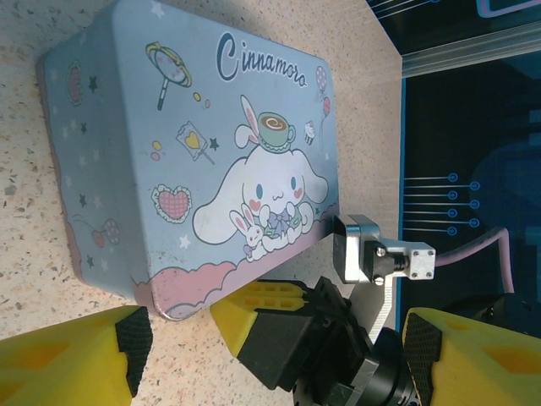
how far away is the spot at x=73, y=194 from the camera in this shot 157 millimetres
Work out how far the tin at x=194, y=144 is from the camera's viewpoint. 142 millimetres
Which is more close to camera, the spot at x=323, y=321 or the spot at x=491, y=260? the spot at x=323, y=321
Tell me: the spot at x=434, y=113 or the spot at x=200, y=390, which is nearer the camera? the spot at x=200, y=390
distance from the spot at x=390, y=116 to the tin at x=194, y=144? 565 millimetres
